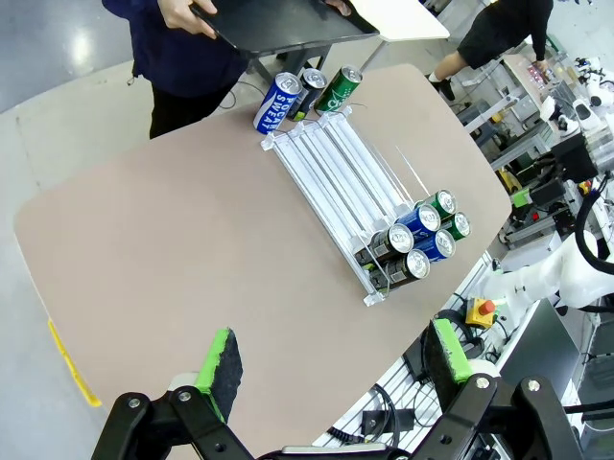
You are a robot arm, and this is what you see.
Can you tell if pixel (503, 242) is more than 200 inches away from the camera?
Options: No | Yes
No
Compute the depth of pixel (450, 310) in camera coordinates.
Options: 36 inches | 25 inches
36 inches
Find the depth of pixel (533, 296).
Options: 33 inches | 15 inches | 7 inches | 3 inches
33 inches
